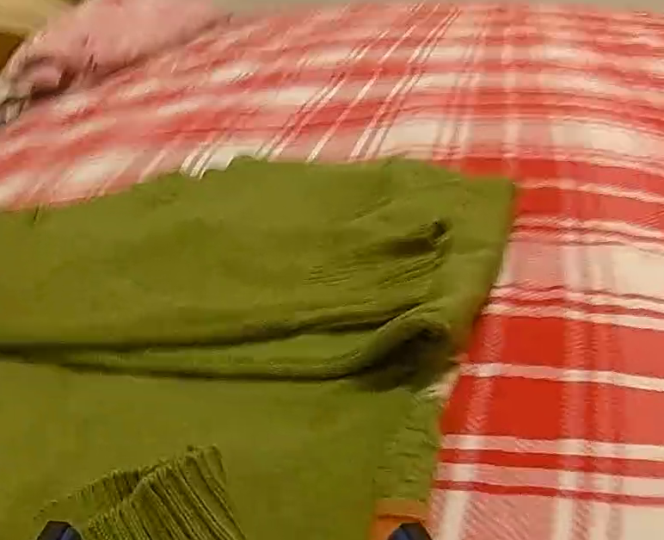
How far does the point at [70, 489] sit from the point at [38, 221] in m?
~0.328 m
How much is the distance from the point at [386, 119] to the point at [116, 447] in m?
~0.376 m
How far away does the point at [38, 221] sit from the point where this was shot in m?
~0.434 m
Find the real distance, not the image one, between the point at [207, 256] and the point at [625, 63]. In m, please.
~0.627 m
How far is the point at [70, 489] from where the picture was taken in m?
~0.185 m
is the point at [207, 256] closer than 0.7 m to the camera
yes
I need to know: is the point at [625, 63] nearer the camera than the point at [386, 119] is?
no
